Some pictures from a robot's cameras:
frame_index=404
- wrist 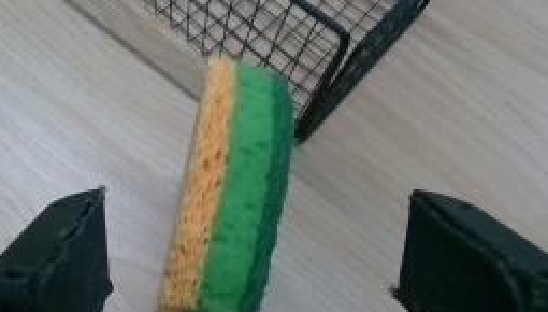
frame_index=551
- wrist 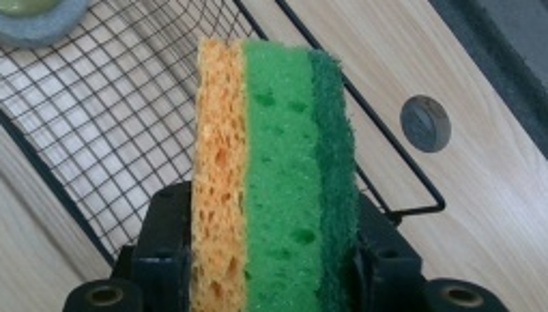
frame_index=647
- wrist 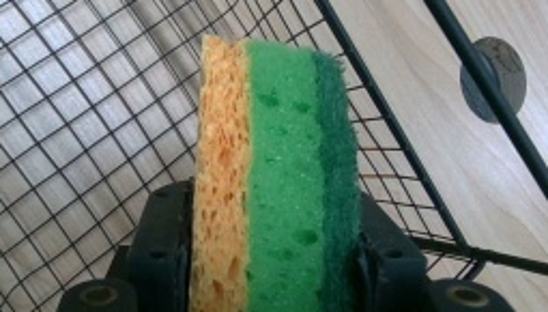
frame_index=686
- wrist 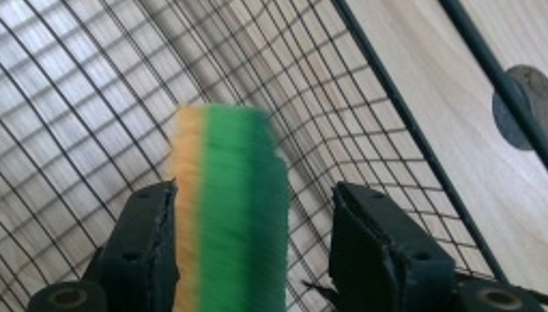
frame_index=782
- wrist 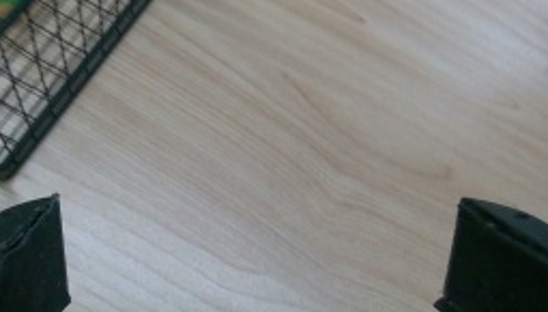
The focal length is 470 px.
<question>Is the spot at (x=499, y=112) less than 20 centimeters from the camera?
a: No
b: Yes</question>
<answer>a</answer>
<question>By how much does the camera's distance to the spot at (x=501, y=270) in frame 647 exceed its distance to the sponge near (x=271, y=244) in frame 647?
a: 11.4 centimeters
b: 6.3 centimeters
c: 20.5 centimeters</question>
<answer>c</answer>
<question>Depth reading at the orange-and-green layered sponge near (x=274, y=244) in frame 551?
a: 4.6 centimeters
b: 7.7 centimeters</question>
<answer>b</answer>
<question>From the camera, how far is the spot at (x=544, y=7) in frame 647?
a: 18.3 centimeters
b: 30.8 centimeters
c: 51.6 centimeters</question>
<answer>b</answer>
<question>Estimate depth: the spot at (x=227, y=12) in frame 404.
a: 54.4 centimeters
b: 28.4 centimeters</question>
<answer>b</answer>
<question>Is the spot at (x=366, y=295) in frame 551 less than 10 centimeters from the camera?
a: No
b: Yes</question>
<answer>b</answer>
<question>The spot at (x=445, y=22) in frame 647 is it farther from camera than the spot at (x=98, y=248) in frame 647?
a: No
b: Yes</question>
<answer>a</answer>
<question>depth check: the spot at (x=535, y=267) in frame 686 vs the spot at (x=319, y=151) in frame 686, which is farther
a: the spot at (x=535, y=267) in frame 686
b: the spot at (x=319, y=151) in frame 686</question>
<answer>a</answer>
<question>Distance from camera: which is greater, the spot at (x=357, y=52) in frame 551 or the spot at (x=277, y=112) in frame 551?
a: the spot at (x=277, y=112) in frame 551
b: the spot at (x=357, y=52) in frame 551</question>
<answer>b</answer>
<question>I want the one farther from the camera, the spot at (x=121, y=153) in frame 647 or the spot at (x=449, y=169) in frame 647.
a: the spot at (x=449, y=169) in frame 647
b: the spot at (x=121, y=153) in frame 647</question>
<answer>a</answer>
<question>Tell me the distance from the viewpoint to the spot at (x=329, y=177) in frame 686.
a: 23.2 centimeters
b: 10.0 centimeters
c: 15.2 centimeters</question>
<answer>a</answer>
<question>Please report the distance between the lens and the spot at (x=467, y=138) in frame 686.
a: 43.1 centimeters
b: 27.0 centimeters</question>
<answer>b</answer>
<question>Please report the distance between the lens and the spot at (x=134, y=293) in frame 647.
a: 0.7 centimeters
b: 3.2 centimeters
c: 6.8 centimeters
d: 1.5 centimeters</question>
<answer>c</answer>
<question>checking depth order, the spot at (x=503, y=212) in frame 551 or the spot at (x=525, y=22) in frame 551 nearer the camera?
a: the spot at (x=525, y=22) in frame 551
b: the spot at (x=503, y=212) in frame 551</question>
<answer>b</answer>
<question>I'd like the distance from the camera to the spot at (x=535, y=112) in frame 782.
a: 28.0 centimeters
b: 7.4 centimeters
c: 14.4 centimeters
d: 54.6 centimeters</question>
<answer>a</answer>
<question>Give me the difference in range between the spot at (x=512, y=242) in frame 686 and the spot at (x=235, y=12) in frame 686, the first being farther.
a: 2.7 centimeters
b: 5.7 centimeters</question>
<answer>b</answer>
